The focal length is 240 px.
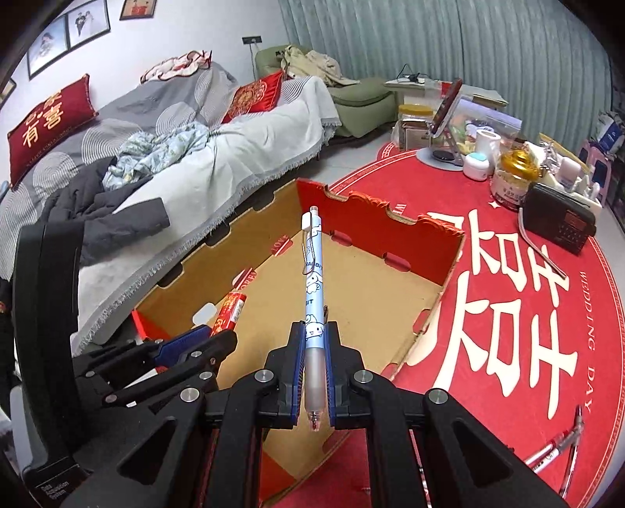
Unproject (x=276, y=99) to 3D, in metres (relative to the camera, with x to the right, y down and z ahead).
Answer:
(-0.230, -0.996, 1.170)

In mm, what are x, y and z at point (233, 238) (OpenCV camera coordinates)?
(-107, -37, 300)

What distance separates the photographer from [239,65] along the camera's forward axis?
144.5 cm

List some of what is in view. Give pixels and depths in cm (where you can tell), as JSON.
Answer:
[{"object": "red round rug", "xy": [508, 313], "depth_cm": 22.8}, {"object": "cylinder", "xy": [231, 313], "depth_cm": 18.4}, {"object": "black radio", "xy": [559, 223]}, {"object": "light blue cartoon pen", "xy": [313, 270], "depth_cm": 14.1}, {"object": "phone stand", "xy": [445, 117], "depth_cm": 40.6}, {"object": "covered sofa", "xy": [195, 156], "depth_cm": 84.0}]

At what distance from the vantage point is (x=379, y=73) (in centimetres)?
170.5

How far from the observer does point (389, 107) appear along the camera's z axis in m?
1.716

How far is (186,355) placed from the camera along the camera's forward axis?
0.124 meters

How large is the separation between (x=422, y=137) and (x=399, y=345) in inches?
24.33

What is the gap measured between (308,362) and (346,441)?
13.9cm

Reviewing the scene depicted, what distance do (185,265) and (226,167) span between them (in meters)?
0.782

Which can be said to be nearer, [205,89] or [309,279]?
[309,279]

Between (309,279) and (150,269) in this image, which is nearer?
(309,279)

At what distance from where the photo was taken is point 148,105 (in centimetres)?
92.1

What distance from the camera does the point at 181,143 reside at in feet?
2.748

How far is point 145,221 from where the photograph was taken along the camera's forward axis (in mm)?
633

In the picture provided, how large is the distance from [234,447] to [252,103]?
153.4 cm

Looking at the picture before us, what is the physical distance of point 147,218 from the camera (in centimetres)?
63.9

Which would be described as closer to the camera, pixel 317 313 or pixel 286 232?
pixel 317 313
